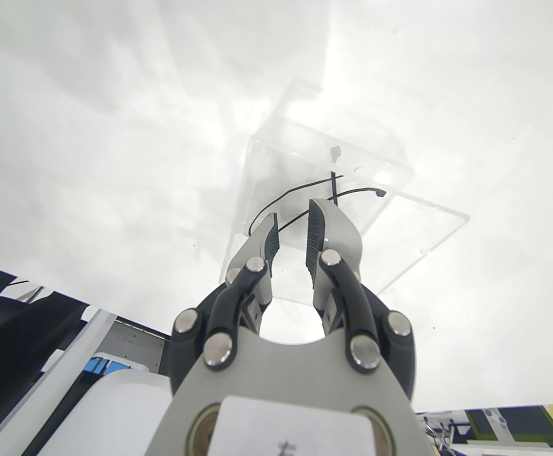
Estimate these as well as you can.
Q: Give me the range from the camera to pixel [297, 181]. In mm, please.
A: 122
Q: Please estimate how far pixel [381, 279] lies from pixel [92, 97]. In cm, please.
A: 23.3
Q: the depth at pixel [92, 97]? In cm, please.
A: 9.8
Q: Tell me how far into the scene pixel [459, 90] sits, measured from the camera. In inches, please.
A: 3.6
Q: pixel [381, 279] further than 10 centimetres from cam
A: Yes
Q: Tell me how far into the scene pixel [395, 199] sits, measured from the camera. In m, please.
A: 0.126
